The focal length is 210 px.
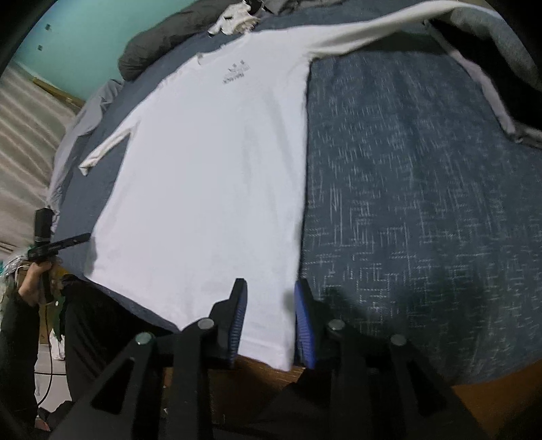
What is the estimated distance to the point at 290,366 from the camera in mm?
143

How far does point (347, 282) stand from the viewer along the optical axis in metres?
0.14

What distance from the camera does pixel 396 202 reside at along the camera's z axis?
142 mm

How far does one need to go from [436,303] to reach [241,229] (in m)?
0.18

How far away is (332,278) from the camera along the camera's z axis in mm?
149

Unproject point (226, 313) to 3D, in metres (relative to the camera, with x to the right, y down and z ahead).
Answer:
(-0.019, 0.037, 0.087)

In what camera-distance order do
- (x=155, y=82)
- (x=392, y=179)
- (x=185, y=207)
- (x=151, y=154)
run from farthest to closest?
(x=155, y=82) > (x=151, y=154) > (x=185, y=207) > (x=392, y=179)

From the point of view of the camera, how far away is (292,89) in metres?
0.24

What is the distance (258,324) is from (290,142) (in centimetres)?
18.6

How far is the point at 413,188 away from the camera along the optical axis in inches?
5.39

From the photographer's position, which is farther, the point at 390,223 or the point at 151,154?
the point at 151,154

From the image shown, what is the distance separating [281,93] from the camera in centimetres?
24.7

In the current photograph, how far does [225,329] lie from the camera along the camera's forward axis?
77 mm

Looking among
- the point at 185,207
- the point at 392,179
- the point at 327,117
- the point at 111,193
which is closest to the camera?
the point at 392,179

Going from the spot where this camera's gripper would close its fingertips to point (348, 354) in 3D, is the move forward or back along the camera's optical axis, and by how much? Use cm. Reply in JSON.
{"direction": "back", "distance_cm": 6.9}

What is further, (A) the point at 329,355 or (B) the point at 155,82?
(B) the point at 155,82

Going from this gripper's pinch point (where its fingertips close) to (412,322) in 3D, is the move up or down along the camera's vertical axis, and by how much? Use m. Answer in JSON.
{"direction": "down", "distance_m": 0.027}

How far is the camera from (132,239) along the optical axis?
0.952 ft

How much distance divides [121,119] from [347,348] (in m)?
0.95

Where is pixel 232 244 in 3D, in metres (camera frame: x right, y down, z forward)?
(-0.037, 0.012, 0.203)

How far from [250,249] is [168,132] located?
323 mm

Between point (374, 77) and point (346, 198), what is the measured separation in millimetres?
195

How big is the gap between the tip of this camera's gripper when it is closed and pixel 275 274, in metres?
0.04

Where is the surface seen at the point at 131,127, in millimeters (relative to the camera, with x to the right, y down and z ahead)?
(-404, -304, 449)

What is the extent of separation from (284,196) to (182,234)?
0.14 meters

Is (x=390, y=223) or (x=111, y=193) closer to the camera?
(x=390, y=223)

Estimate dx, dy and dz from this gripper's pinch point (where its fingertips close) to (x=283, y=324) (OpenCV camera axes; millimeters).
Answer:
(10, 38, 27)
